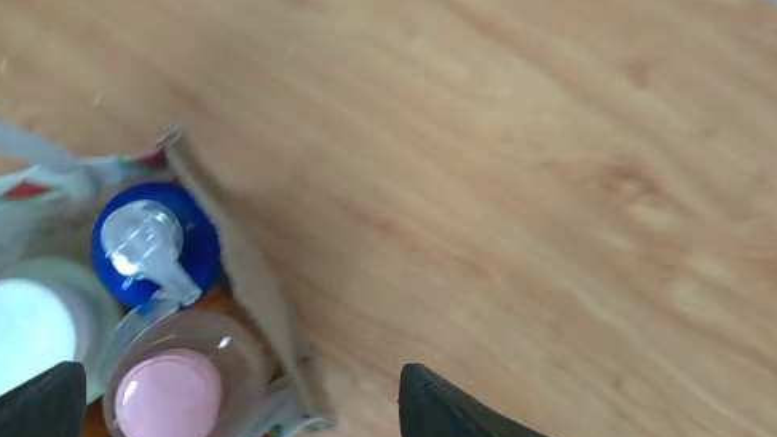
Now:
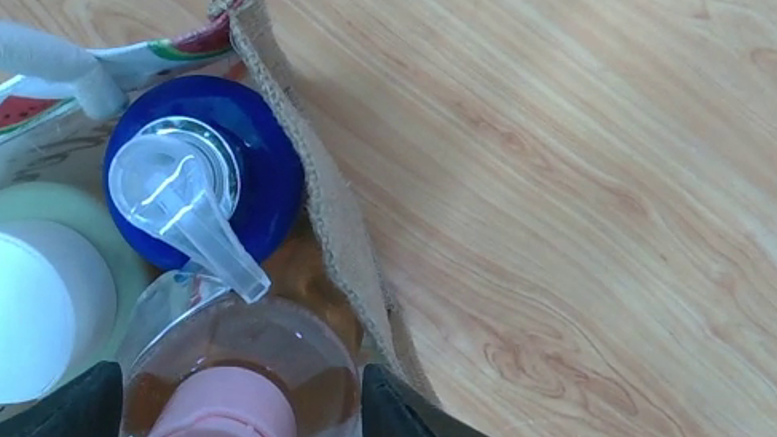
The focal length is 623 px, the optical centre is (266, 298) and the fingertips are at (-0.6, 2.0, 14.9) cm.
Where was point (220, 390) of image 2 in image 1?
[171, 353]
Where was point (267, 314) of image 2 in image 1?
[202, 318]
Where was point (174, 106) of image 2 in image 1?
[135, 197]
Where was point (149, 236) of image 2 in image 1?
[123, 277]
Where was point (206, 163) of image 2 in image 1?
[160, 227]
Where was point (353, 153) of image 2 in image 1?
[273, 245]
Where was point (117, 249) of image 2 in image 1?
[99, 298]
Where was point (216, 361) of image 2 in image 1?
[169, 346]
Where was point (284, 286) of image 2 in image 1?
[213, 308]
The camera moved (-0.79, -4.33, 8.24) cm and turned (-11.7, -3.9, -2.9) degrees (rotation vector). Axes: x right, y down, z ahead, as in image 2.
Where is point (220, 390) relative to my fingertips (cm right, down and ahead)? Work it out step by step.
Same point in image 1: (171, 353)
Lens distortion: small
Corrected for the turn = (171, 353) rotated by (11.7, 3.9, 2.9) degrees = (214, 222)
Parallax in y = 222 - 390 = -168 px
Pixels from centre = 222 - 298 = -76 px
Depth = (focal length · move down - pixels from centre · move ahead) / parallax = (623 · (-4.33) - (-76) · 8.24) / (-168) = (-2697.59 - (-626.24)) / (-168) = -2071.35 / (-168) = 12.3 cm
Right of the camera = (x - centre x) · depth / focal length = (220 - 266) · 12.3 / 623 = -0.9 cm
Down from the camera = (y - centre y) · depth / focal length = (390 - 298) · 12.3 / 623 = 1.8 cm
Offset = (right, down, depth) - fingertips = (-0.9, 1.8, 12.3) - (-0.6, 2.0, 14.9) = (-0.3, -0.2, -2.6) cm
Between the fingers? no
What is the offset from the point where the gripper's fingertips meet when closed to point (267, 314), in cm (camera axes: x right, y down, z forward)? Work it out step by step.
Same point in image 1: (202, 318)
Lens distortion: small
Corrected for the turn = (202, 318) rotated by (11.7, 3.9, 2.9) degrees = (246, 188)
Parallax in y = 188 - 314 = -126 px
Pixels from centre = 188 - 298 = -110 px
Depth = (focal length · move down - pixels from centre · move ahead) / parallax = (623 · (-4.33) - (-110) · 8.24) / (-126) = (-2697.59 - (-906.4)) / (-126) = -1791.19 / (-126) = 14.2 cm
Right of the camera = (x - centre x) · depth / focal length = (267 - 266) · 14.2 / 623 = 0.0 cm
Down from the camera = (y - centre y) · depth / focal length = (314 - 298) · 14.2 / 623 = 0.4 cm
Offset = (right, down, depth) - fingertips = (0.0, 0.4, 14.2) - (-0.6, 2.0, 14.9) = (0.6, -1.6, -0.7) cm
Between the fingers? maybe
